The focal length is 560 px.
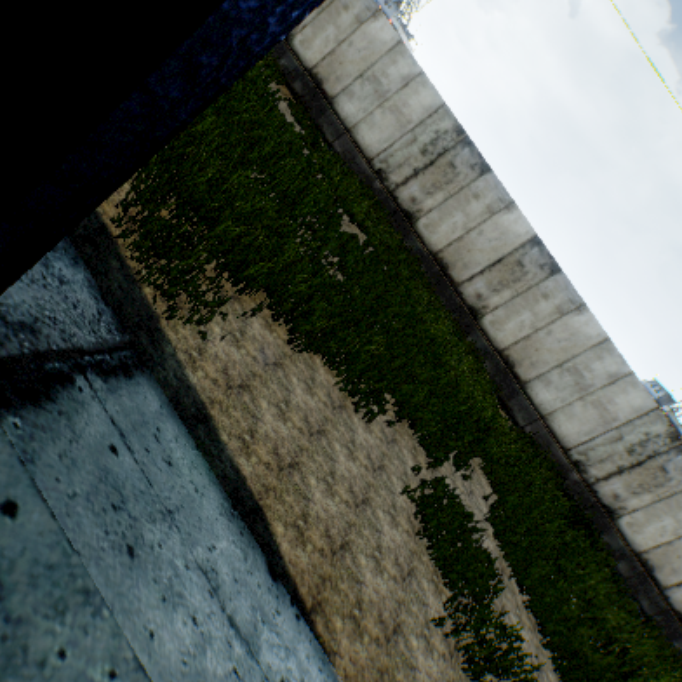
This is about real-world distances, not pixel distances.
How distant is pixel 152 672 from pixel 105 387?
6.19 feet

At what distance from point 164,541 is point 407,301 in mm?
11425

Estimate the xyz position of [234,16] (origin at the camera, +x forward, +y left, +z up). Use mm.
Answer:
(828, 169, 513)

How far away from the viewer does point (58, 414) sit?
3199 millimetres

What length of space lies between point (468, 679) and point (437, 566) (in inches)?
50.2

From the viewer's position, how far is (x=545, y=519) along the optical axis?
13572 mm

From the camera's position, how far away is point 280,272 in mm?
8100

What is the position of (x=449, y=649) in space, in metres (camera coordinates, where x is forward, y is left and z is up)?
(6.96, -1.24, -3.57)

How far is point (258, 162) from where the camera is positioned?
32.0 ft

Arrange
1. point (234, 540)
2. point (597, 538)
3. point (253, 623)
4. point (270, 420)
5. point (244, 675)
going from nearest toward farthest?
point (244, 675), point (253, 623), point (234, 540), point (270, 420), point (597, 538)

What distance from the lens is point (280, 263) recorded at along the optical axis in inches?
309

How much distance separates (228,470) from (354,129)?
49.2 feet

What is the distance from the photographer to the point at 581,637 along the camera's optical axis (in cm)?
1116

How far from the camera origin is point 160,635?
118 inches

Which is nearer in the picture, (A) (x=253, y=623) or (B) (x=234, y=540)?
(A) (x=253, y=623)

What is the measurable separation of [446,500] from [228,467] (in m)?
5.38

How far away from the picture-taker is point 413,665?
6.10 m

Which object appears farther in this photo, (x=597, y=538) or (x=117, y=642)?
(x=597, y=538)

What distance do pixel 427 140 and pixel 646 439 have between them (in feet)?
36.5

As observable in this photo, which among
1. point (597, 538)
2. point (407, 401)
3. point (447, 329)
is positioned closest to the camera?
point (407, 401)

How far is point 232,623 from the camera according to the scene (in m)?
3.78

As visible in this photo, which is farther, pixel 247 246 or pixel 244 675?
pixel 247 246

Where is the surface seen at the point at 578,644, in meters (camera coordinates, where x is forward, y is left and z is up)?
(10.50, -4.08, -5.22)
